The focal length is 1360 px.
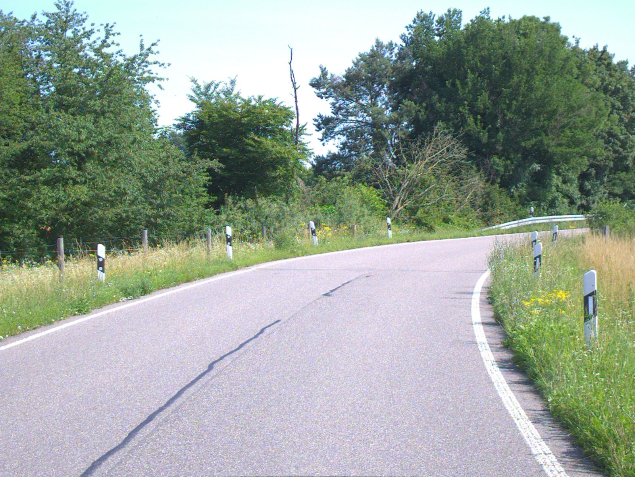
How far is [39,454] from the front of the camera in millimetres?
8685

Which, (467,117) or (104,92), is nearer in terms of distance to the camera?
(104,92)

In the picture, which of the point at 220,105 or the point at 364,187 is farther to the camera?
the point at 364,187

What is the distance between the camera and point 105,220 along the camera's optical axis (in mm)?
50708

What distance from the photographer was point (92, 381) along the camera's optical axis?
12323mm

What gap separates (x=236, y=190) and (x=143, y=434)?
5196 centimetres

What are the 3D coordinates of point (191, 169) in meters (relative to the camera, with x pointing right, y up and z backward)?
(-4.97, 2.69, -53.40)

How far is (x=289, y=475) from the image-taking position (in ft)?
26.0

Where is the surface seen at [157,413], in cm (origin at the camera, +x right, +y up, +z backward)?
(-122, -132, -1036)

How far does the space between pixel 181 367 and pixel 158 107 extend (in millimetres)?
44961

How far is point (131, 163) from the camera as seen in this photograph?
169 ft

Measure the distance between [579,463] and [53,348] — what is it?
8667mm

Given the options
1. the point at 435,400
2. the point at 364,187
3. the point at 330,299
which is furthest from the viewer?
the point at 364,187

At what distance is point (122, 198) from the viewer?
5317cm

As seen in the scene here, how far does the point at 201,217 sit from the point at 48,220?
669 centimetres

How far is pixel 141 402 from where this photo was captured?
1089cm

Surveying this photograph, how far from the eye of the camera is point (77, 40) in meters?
54.7

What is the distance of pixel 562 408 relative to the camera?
34.0ft

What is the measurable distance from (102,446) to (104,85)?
1761 inches

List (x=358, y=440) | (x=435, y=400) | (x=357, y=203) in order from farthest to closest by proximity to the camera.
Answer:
(x=357, y=203) → (x=435, y=400) → (x=358, y=440)

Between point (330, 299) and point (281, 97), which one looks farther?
point (281, 97)

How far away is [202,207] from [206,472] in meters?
46.4

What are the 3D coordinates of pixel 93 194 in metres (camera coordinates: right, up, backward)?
(-8.13, 1.59, -49.40)
